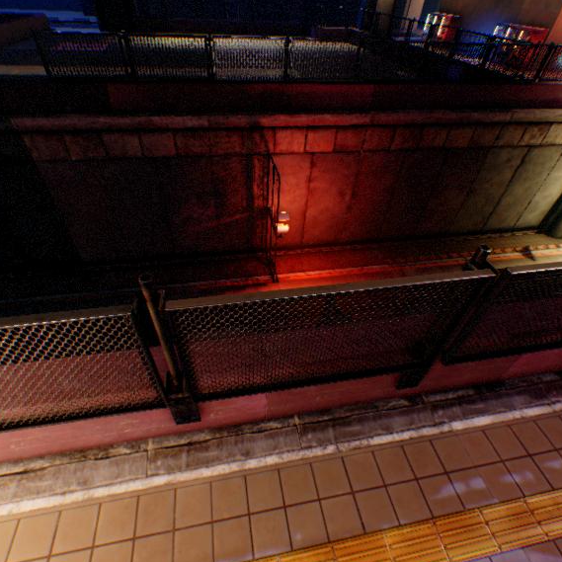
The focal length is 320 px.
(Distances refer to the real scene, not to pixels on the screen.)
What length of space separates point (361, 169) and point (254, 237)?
5.52 m

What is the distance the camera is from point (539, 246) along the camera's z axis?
1733 centimetres

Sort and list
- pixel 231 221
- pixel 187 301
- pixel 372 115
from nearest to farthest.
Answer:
pixel 187 301
pixel 372 115
pixel 231 221

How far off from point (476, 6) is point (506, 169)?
1761 centimetres

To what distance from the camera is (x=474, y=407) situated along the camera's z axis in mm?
3888

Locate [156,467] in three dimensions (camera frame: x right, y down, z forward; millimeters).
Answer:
(-1273, 1903, 3188)

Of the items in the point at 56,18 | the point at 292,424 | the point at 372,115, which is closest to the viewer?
the point at 292,424

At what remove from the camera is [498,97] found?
41.9ft

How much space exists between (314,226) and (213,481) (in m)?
13.0

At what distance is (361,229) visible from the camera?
51.7 ft

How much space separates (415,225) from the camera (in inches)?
643

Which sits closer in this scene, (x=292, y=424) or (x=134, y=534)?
(x=134, y=534)

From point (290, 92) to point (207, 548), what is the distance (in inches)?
484

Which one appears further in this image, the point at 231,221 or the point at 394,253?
the point at 394,253

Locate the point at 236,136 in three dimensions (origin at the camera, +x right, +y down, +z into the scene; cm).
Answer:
(-163, -528, 1153)

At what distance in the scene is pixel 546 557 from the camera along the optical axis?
2.91 meters

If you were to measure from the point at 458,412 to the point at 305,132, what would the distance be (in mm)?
10896

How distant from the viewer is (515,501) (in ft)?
10.5

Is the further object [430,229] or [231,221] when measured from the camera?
[430,229]

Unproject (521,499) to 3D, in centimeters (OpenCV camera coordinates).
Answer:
(240, 218, 323)

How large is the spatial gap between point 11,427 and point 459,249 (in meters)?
18.5

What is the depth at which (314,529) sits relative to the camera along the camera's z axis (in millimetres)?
2927

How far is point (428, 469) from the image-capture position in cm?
337
